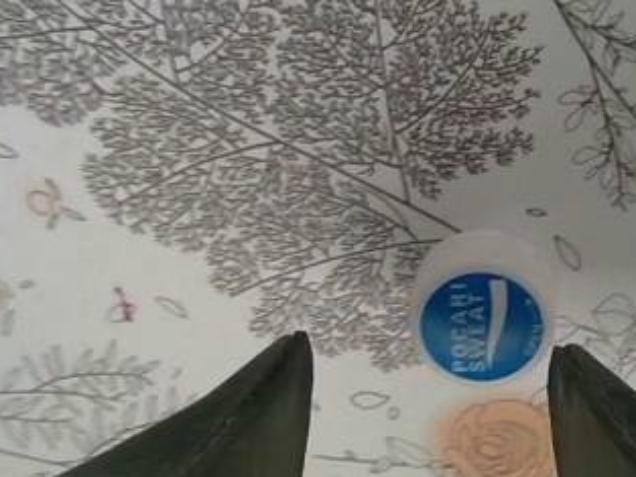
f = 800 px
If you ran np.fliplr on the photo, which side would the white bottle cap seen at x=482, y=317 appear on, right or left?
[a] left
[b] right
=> [a]
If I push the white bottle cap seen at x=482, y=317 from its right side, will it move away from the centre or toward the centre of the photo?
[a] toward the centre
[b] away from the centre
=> [a]
